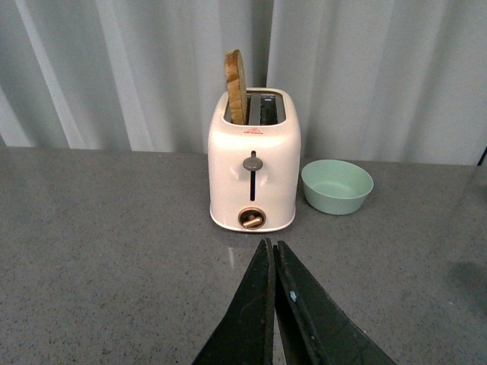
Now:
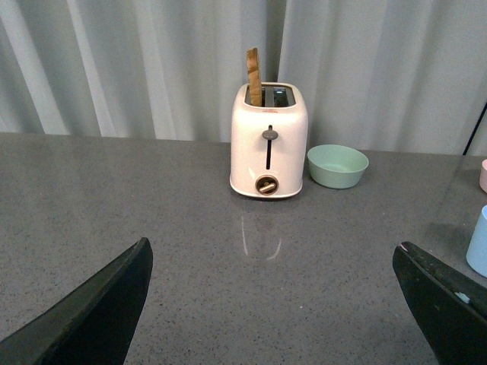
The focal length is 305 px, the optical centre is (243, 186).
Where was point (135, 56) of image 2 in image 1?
[100, 58]
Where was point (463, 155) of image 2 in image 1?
[478, 165]
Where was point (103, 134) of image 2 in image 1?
[71, 146]
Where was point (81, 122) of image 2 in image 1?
[45, 132]
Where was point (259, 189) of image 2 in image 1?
[242, 223]
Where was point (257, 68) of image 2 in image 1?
[238, 76]
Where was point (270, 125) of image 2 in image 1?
[253, 151]
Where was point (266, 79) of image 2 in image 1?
[253, 82]
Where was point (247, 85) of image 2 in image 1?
[228, 96]
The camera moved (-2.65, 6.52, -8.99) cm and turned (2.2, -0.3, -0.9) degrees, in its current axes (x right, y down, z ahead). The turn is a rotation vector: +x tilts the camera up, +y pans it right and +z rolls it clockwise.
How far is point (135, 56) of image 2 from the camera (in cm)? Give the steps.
Same point in image 1: (100, 58)
Lens distortion: small
Without the rotation = (100, 58) rotated by (-2.2, 0.3, 0.9) degrees = (106, 70)
Shift in x = 106 − 135 = -29 px
Pixels from centre = 106 − 243 = -137 px
Depth = (focal length × move right − pixels from centre × move ahead) ÷ shift = (305 × (-2.65) − (-137) × (-8.99)) ÷ (-29) = (-808.25 − 1231.63) ÷ (-29) = -2039.88 ÷ (-29) = 70.3 cm
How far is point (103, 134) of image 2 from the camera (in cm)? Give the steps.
Same point in image 1: (71, 146)
Lens distortion: small
Without the rotation = (71, 146) rotated by (-2.2, 0.3, 0.9) degrees = (74, 155)
Shift in x = 74 − 103 = -29 px
Pixels from centre = 74 − 243 = -169 px
Depth = (focal length × move right − pixels from centre × move ahead) ÷ shift = (305 × (-2.65) − (-169) × (-8.99)) ÷ (-29) = (-808.25 − 1519.31) ÷ (-29) = -2327.56 ÷ (-29) = 80.3 cm
